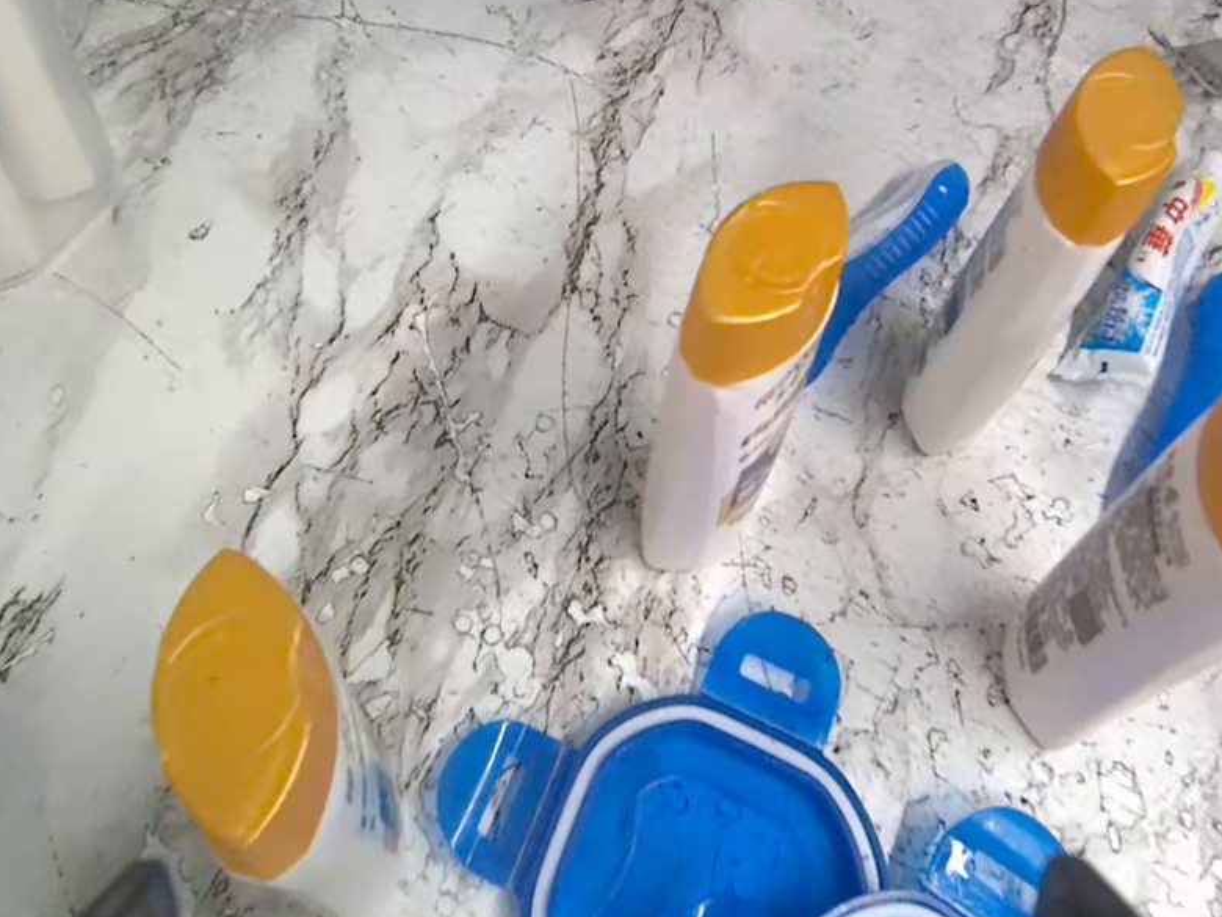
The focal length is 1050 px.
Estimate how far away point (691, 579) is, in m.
0.280
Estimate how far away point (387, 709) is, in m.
0.258
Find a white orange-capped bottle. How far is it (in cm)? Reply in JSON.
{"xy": [784, 237], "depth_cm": 19.5}
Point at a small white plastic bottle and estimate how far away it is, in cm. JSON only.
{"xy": [1106, 152], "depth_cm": 21.3}
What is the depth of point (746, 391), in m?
0.203
